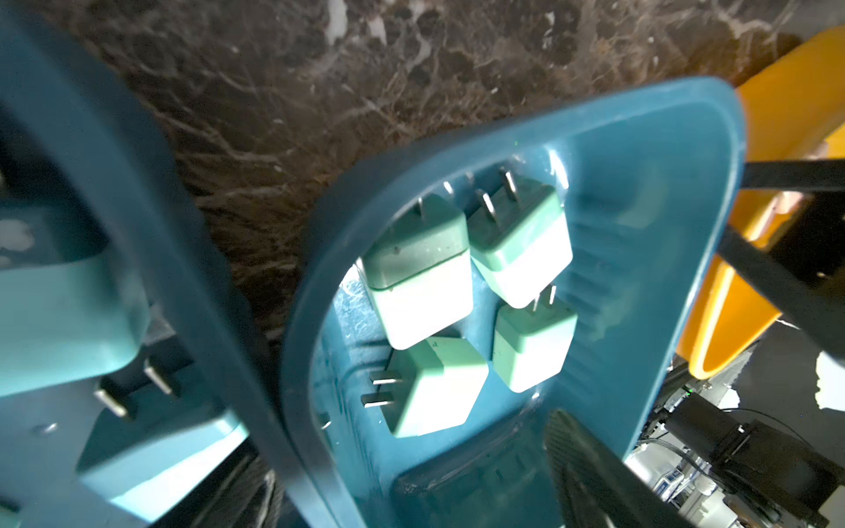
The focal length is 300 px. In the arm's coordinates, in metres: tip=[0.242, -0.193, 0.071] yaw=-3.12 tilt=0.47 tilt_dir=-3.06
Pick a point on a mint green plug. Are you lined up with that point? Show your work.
Mint green plug: pixel (432, 378)
Where the gripper would land: (366, 329)
Gap right in the picture: about 0.022 m
Gap up in the picture: about -0.015 m
Picture right, in the arm's axes = (cos(yaw), sin(yaw)) = (cos(-3.12), sin(-3.12)) = (-1.000, -0.022)
Picture up, in the arm's axes = (-sin(yaw), cos(yaw)) = (0.022, -1.000)
Move = gap right * picture right + gap up * picture up = 0.022 * (-1.000, -0.022) + (-0.015) * (0.022, -1.000) = (-0.022, 0.015) m
New position = tip + move = (0.242, -0.193) + (-0.022, 0.015) = (0.220, -0.178) m
Distance to move = sqrt((-0.022)^2 + 0.015^2) = 0.027 m
Lined up (within 0.02 m)? 0.027 >= 0.02, so no
